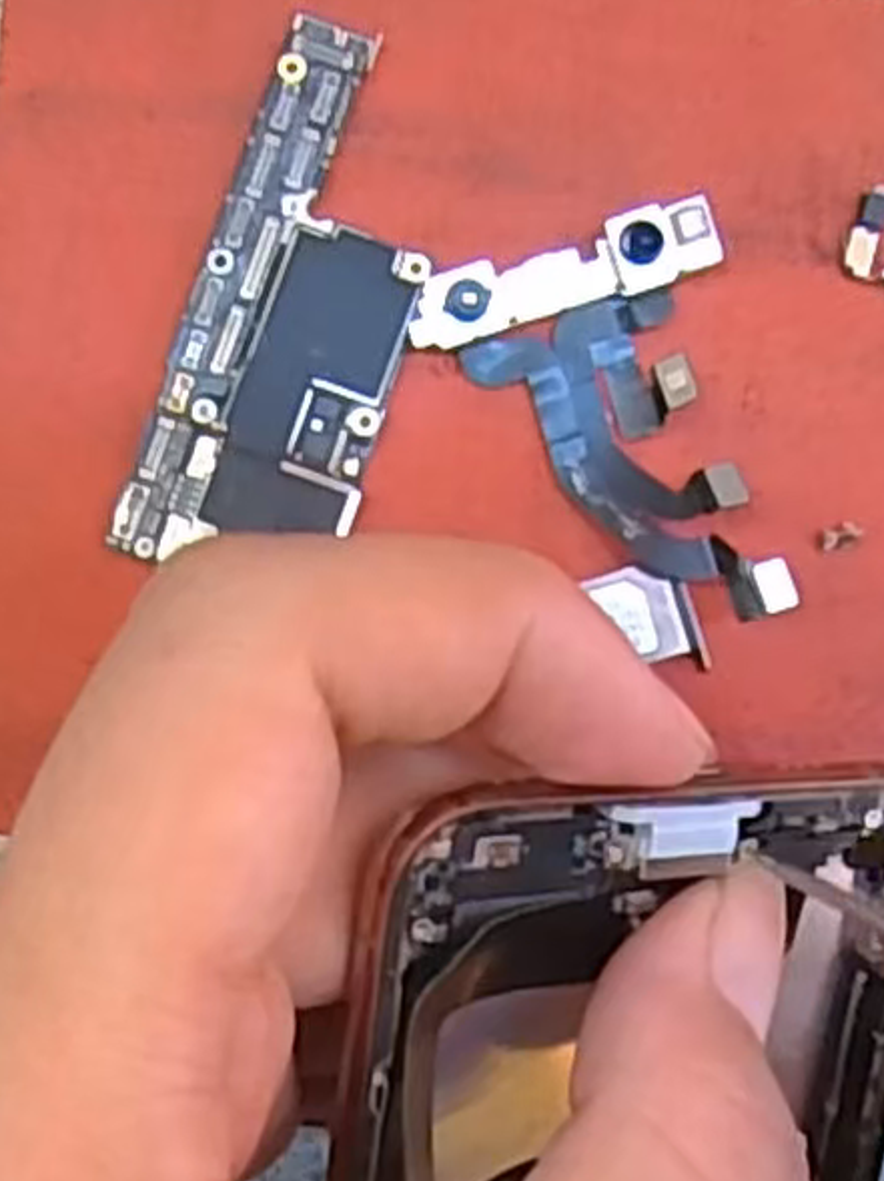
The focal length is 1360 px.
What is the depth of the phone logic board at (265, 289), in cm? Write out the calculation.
Endpoints: (347, 27), (158, 561)
Real span ≈ 6.6 cm
Apparent span = √((347 − 158)² + (561 − 27)²) = 566 px
Distance = focal length × real span / apparent span = 1360 × 6.6 / 566 = 15.9 cm
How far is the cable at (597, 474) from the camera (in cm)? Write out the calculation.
Endpoints: (605, 301), (745, 620)
Real span ≈ 4.1 cm
Apparent span = √((745 − 605)² + (620 − 301)²) = 348 px
Distance = focal length × real span / apparent span = 1360 × 4.1 / 348 = 16.0 cm
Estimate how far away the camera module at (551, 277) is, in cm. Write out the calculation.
Endpoints: (409, 324), (718, 228)
Real span ≈ 3.7 cm
Apparent span = √((718 − 409)² + (324 − 228)²) = 324 px
Distance = focal length × real span / apparent span = 1360 × 3.7 / 324 = 15.5 cm
